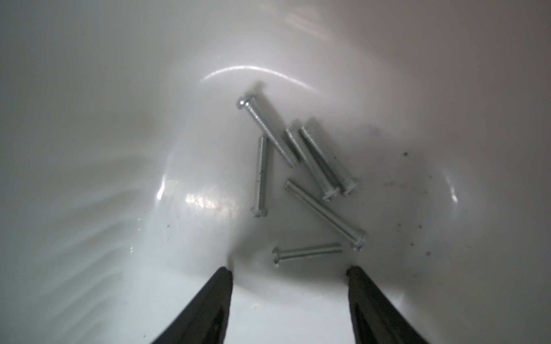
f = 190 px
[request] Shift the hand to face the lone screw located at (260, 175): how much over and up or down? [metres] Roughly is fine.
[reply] 0.01 meters to the left, then 0.05 meters up.
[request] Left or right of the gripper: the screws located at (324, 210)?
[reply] Right.
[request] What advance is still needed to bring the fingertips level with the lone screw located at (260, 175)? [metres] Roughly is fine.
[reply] Approx. 0.01 meters.
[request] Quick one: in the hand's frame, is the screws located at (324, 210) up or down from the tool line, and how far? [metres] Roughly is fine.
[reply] 0.03 meters up.
